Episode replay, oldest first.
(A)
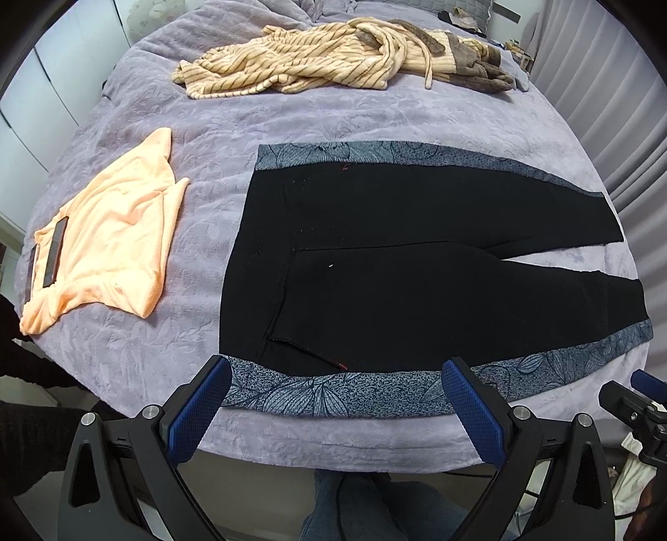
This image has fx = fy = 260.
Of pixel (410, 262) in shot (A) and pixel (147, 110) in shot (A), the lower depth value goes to pixel (410, 262) in shot (A).
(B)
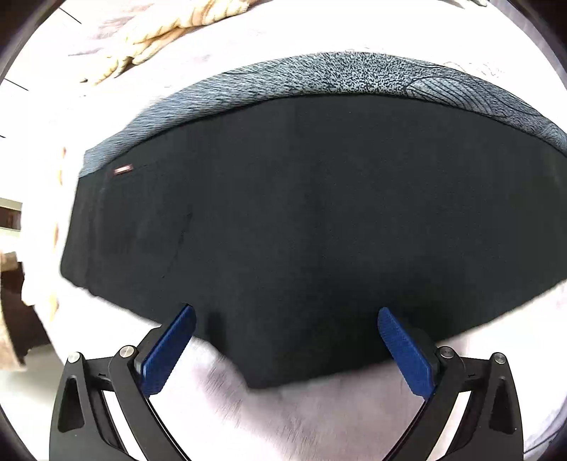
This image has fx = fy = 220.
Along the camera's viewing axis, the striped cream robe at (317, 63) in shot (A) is 39cm out.
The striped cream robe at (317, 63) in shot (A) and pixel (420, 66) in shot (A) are 24cm apart.
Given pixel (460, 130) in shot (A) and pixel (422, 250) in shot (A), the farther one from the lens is pixel (460, 130) in shot (A).
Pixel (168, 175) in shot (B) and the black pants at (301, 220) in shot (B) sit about 11cm from each other.
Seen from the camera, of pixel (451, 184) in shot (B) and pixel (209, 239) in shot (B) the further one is pixel (209, 239) in shot (B).
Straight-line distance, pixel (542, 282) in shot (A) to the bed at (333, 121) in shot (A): 39cm.
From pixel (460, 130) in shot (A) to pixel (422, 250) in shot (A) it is 28cm.
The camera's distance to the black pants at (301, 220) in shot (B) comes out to 11cm.
